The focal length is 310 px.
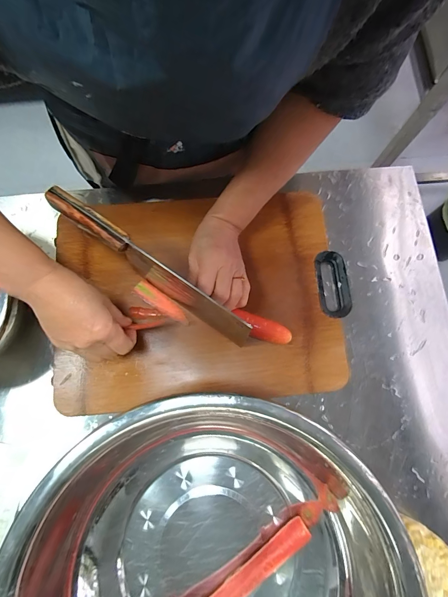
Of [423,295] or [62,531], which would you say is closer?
[62,531]

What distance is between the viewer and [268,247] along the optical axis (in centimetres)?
45.6

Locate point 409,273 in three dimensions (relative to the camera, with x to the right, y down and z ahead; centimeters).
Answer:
(28.5, -3.8, 47.5)

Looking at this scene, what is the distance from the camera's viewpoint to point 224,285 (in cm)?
37.3

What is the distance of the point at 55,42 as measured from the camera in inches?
7.44

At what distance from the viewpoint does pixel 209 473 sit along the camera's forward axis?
0.411m

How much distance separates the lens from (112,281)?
0.436 m

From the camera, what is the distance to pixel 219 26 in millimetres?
176

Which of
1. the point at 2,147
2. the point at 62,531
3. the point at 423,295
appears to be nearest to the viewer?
the point at 62,531

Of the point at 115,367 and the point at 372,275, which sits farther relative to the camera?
the point at 372,275

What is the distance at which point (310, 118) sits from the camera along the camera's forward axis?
350mm

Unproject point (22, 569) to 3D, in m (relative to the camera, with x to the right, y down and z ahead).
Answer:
(-0.189, 0.255, 0.289)

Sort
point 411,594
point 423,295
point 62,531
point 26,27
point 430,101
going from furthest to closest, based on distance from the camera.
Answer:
1. point 430,101
2. point 423,295
3. point 62,531
4. point 411,594
5. point 26,27

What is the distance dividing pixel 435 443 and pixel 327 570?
217 millimetres

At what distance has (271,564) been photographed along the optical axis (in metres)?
0.363

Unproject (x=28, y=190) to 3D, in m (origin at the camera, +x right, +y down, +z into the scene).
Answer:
(-0.789, -0.436, 1.242)

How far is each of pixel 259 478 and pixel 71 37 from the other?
474mm

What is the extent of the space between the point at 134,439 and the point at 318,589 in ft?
0.903

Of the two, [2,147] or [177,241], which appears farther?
[2,147]

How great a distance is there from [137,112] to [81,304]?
0.612 feet

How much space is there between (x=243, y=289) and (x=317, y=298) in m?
0.120

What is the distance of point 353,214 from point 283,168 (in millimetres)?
179

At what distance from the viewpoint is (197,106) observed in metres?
0.242
